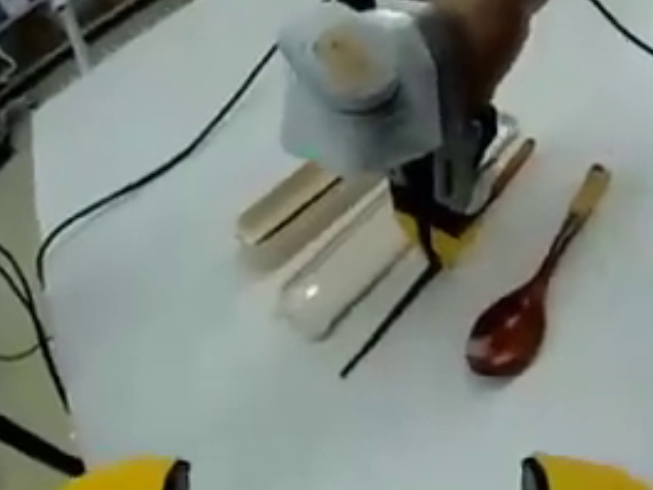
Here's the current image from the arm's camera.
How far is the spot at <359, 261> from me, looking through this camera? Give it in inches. 14.9 inches
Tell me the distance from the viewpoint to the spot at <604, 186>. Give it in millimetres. 332 millimetres
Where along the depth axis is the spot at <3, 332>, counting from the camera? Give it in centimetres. 193.0 centimetres
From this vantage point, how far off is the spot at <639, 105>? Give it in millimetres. 372 millimetres
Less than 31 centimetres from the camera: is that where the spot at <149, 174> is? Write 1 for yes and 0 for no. 0
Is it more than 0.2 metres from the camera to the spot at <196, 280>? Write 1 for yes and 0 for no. 1
